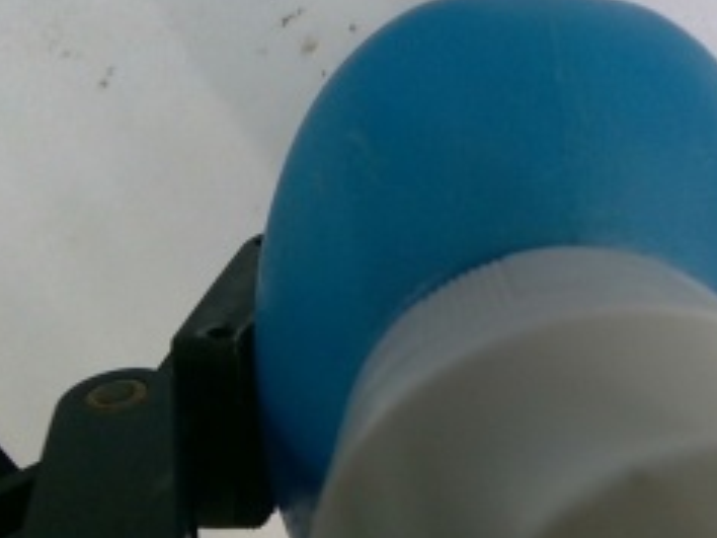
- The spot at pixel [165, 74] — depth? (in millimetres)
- I'd estimate 218mm.
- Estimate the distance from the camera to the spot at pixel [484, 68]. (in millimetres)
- Around 86mm.
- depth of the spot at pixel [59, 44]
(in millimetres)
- Depth: 219mm.
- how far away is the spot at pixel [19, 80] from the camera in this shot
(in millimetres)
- Looks like 224mm.
